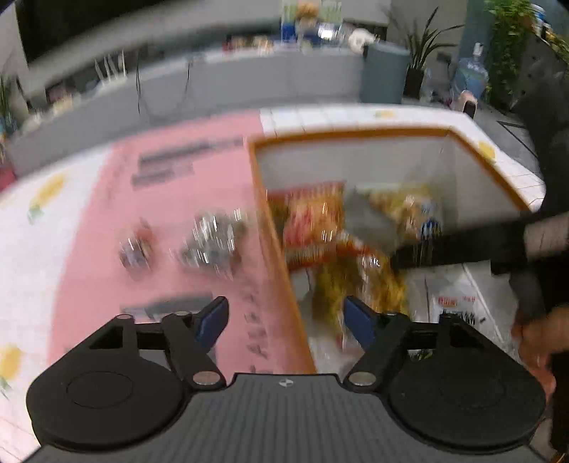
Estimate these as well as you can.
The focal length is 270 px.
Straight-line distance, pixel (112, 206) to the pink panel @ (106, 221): 0.028 m.
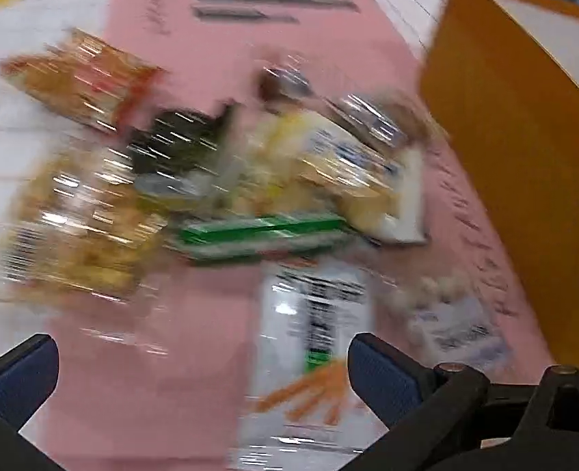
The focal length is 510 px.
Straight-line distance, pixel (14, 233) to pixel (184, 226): 0.082 m.
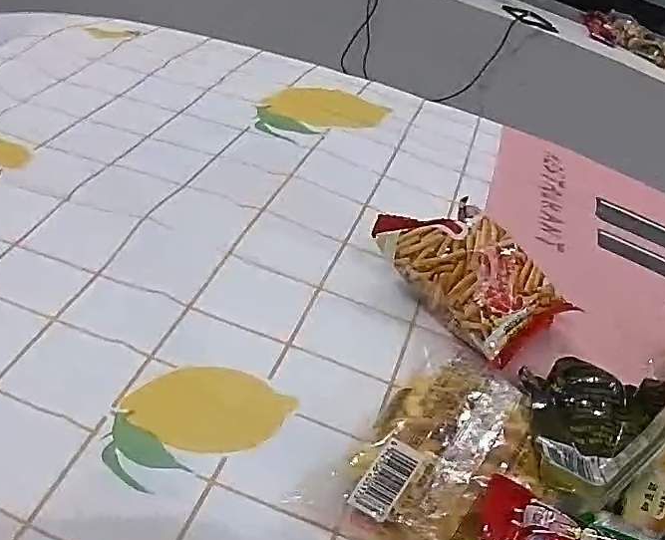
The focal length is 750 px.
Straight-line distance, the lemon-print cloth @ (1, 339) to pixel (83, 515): 0.096 m.
